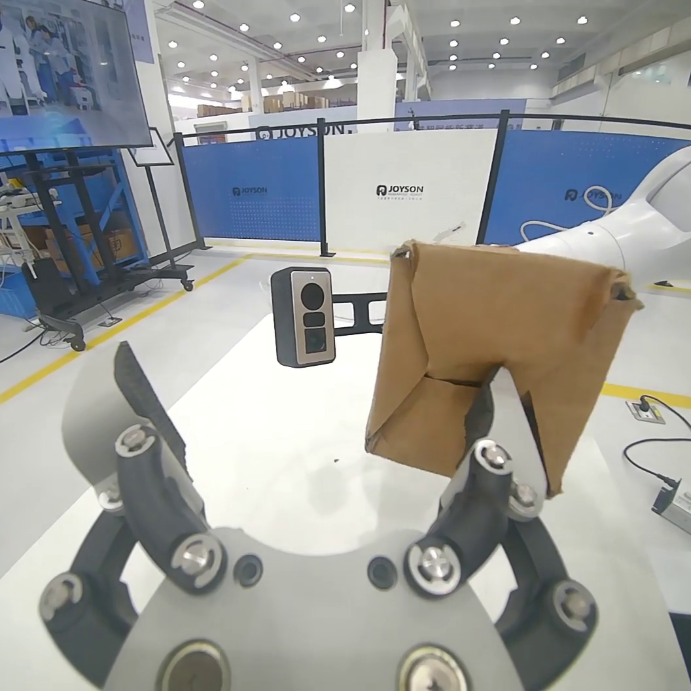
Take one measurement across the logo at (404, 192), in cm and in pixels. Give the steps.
Physical span ~ 39.3 cm
Endpoints: (375, 192), (423, 192)
Span in the image = 423 - 375 = 48 px
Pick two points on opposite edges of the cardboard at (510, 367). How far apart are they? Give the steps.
Physical span ~ 8.2 cm
Endpoints: (382, 344), (602, 385)
Span in the image = sqrt((602 - 382)**2 + (385 - 344)**2) = 224 px
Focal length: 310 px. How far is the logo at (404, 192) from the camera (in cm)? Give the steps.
Distance from the camera = focal length * physical span / span in the image = 310 * 39.3 / 48 = 253.8 cm
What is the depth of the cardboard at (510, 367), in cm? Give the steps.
Distance from the camera = focal length * physical span / span in the image = 310 * 8.2 / 224 = 11.3 cm
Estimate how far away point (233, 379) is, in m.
0.529
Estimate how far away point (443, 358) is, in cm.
12.3
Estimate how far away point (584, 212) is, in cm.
224.2
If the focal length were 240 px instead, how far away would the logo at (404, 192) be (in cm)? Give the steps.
Distance from the camera = focal length * physical span / span in the image = 240 * 39.3 / 48 = 196.5 cm
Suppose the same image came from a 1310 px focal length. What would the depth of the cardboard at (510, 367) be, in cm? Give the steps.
Distance from the camera = focal length * physical span / span in the image = 1310 * 8.2 / 224 = 48.0 cm
